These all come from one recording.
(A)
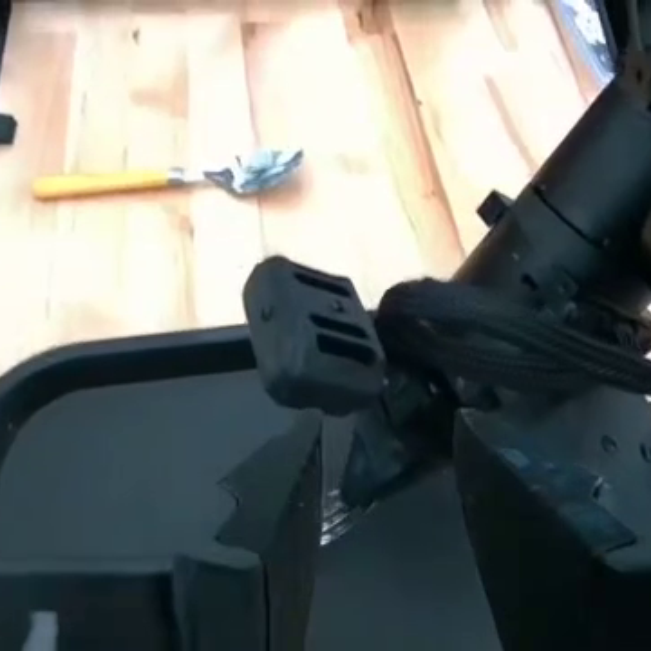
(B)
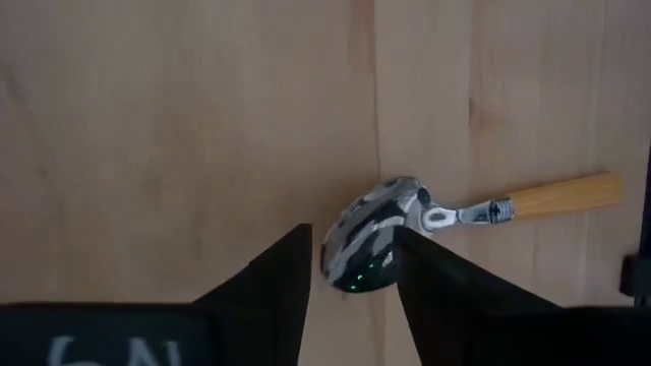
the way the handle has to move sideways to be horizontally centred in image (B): left.
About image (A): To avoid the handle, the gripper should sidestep right.
